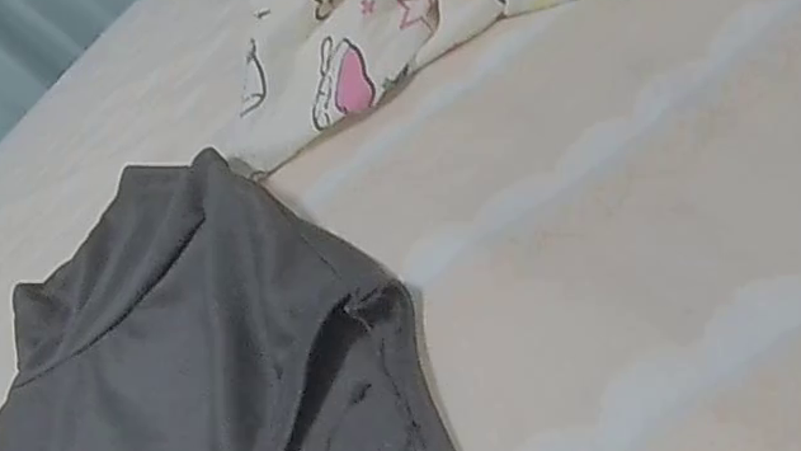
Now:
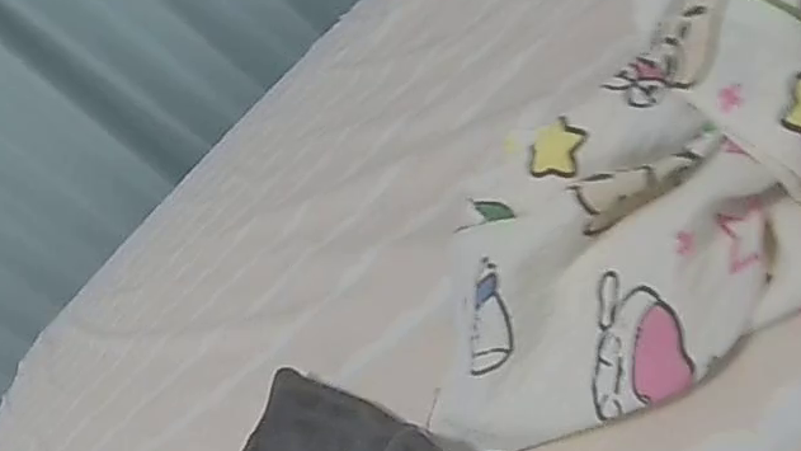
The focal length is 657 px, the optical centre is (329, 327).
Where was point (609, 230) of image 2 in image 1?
[331, 13]
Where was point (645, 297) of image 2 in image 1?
[344, 46]
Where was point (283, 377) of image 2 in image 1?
[129, 171]
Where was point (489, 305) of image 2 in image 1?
[250, 67]
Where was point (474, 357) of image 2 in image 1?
[242, 102]
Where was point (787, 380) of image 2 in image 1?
[433, 88]
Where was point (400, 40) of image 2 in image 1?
out of view
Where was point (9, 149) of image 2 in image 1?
out of view
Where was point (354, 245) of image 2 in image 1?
[192, 87]
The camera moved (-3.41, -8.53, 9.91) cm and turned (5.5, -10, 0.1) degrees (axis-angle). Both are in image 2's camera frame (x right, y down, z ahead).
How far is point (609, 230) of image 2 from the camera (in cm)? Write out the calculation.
In image 1: (331, 13)
Lens distortion: too large to triangulate
Depth by eye ≈ 19.0 cm
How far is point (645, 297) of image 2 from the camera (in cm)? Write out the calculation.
In image 1: (344, 46)
Lens distortion: too large to triangulate
Depth by eye ≈ 17.2 cm
